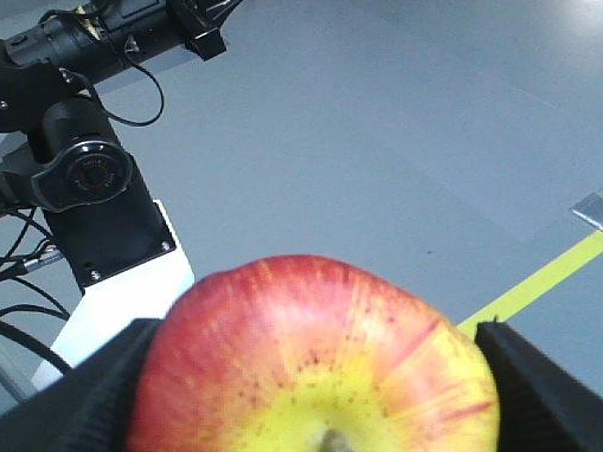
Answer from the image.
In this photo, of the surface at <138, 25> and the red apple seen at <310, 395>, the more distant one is the surface at <138, 25>.
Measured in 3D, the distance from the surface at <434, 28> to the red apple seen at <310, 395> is 2.56m.
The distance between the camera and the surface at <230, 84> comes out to 2.31m.
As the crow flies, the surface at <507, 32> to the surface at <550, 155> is 0.80m.
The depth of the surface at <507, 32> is 2.35m.
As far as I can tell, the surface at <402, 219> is 1.67m from the camera.
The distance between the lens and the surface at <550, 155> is 1.79m.
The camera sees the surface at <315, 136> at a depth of 2.01m.
